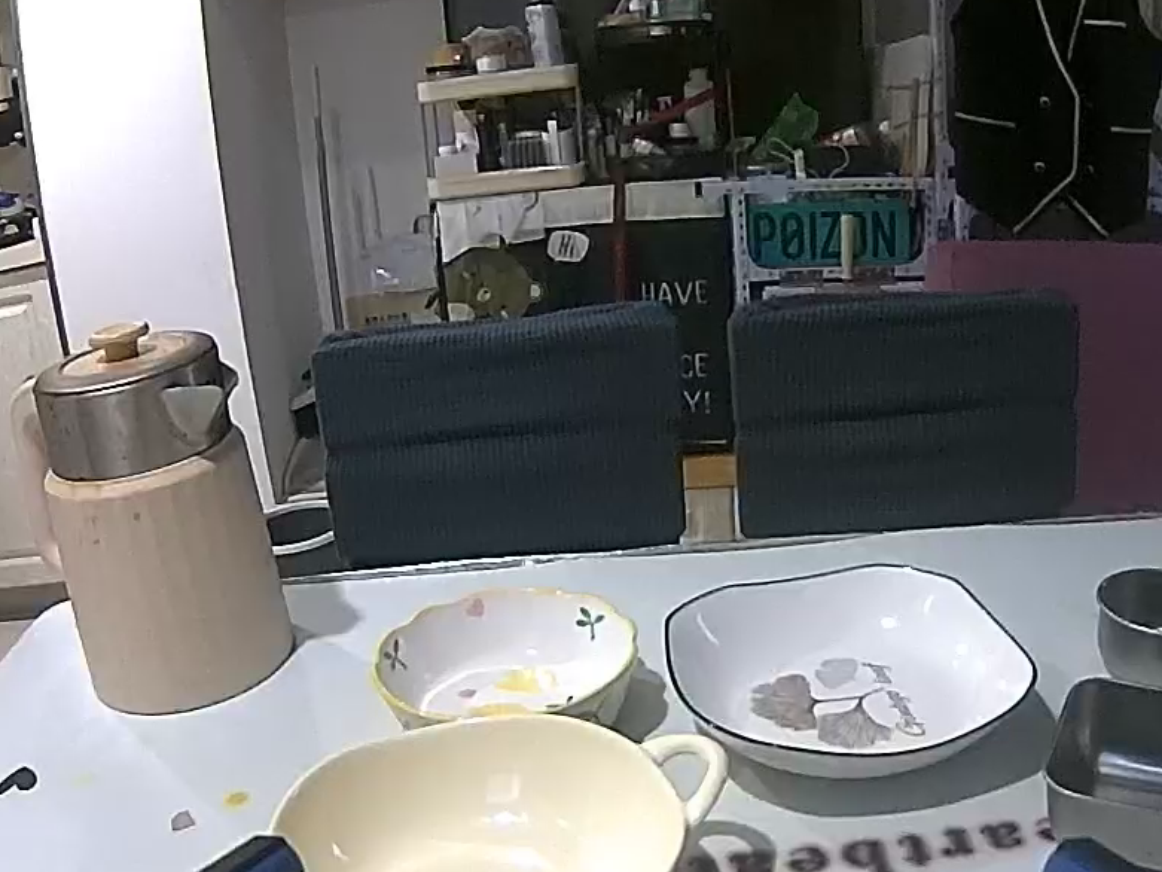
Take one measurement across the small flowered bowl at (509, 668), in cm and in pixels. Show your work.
Real size: about 14.7 cm
Edge pixels: (373, 659), (638, 654)
Size in the image = sqrt((638 - 373)^2 + (659 - 654)^2) = 265 px
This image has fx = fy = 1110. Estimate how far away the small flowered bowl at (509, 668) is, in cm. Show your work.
Depth = focal length * real size / size in the image = 1110 * 14.7 / 265 = 61.6 cm
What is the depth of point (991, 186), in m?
1.962
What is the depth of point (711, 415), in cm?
223.1
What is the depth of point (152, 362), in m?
0.570
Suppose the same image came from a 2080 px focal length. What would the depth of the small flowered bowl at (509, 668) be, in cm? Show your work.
Depth = focal length * real size / size in the image = 2080 * 14.7 / 265 = 115.4 cm
